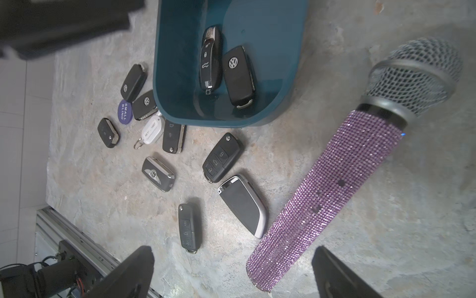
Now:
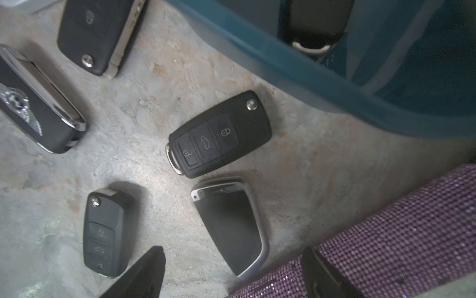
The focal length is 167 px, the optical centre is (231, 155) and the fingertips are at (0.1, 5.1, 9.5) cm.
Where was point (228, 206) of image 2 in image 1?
[235, 191]
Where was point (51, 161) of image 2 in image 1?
[165, 198]
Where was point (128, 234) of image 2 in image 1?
[196, 222]
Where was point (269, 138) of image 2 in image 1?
[243, 149]
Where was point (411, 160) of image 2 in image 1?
[332, 125]
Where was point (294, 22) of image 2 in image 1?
[232, 99]
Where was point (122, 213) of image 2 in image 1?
[191, 210]
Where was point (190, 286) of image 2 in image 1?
[235, 255]
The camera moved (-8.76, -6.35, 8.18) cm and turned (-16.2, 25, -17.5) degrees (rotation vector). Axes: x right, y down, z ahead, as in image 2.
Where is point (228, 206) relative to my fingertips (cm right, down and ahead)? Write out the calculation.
Match in image 1: (235, 191)
Lens distortion: small
Corrected for the turn = (235, 191) rotated by (16.2, -25, 17.5) degrees = (155, 132)
Parallax in y = 132 − 206 = -74 px
Pixels from centre = 132 − 155 = -23 px
Depth = (focal length × move down − pixels from centre × move ahead) / parallax = (167 × (-6.35) − (-23) × 8.18) / (-74) = (-1060.45 − (-188.14)) / (-74) = -872.31 / (-74) = 11.8 cm
Right of the camera ≈ -0.2 cm
Down from the camera ≈ 3.3 cm
Offset = (right, down, depth) − fingertips = (-0.2, 3.3, 11.8) − (0.1, 5.1, 9.5) = (-0.3, -1.8, 2.3) cm
Would closing now pinch that exact spot? no
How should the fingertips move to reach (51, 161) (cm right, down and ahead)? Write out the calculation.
Match in image 1: (165, 198)
Lens distortion: small, but non-square pixels can throw off triangulation
Depth by eye ≈ 13.4 cm
Right of the camera = (x − centre x) × depth / focal length = (51 − 231) × 13.4 / 167 = -14.4 cm
Down from the camera = (y − centre y) × depth / focal length = (161 − 155) × 13.4 / 167 = 0.5 cm
Offset = (right, down, depth) − fingertips = (-14.4, 0.5, 13.4) − (0.1, 5.1, 9.5) = (-14.5, -4.6, 3.9) cm
Would closing now pinch that exact spot? no
